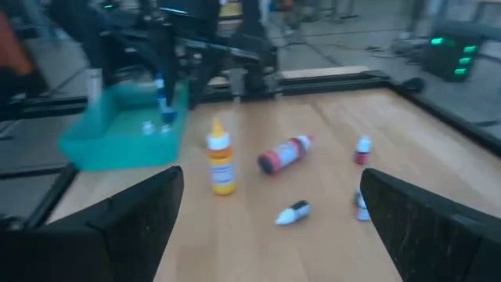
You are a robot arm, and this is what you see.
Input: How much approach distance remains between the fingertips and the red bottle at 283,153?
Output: About 284 mm, forward only.
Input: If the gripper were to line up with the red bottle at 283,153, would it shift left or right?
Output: right
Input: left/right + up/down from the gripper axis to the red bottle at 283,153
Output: It's 43 mm to the right and 109 mm down.
